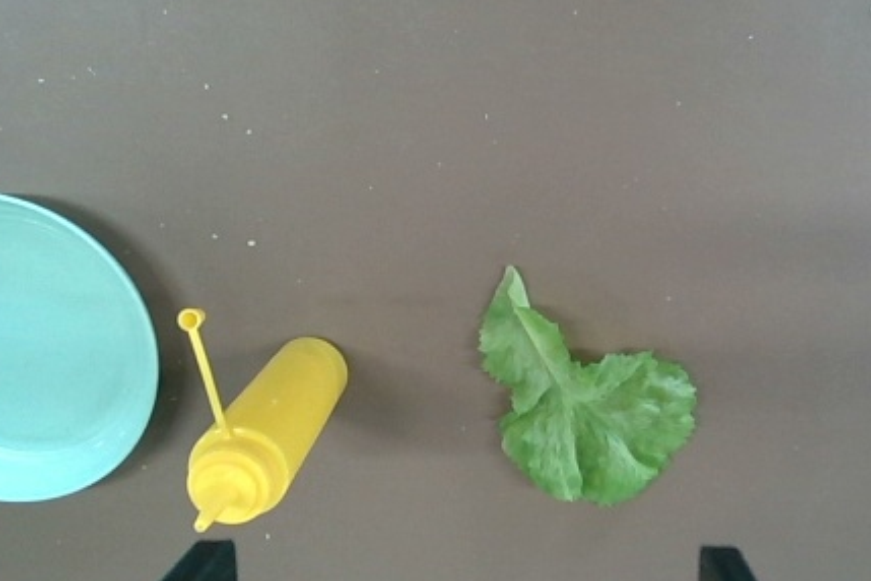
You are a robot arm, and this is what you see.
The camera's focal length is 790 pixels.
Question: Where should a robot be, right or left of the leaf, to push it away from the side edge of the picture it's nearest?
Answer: right

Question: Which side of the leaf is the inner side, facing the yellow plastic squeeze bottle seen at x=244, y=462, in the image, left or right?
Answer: left

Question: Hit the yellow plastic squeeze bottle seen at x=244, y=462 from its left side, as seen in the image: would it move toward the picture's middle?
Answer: yes

